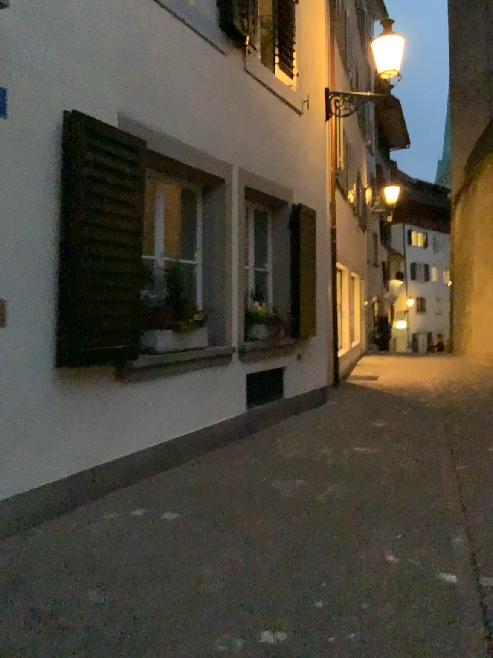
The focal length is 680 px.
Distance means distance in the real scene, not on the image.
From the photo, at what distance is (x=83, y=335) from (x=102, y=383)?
0.48 m

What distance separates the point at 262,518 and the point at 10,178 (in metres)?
2.42

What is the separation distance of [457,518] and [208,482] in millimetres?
1634

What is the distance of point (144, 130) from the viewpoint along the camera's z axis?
484 cm

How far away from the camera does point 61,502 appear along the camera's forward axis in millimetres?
4050

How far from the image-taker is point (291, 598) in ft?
10.2

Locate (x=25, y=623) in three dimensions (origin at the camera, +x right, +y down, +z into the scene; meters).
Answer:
(-0.87, 1.16, 2.73)

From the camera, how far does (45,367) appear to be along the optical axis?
3.95 m

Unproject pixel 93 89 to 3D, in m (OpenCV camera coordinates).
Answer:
(-0.98, -1.53, 4.26)

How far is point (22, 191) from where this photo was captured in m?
3.71

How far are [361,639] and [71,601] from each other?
122 centimetres

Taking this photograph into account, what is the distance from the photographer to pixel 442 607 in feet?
10.1

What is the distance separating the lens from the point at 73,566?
328cm

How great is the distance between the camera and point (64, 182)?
4.01 m

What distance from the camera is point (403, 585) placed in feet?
10.8

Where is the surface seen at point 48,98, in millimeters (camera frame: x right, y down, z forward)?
(-1146, -1331, 3863)
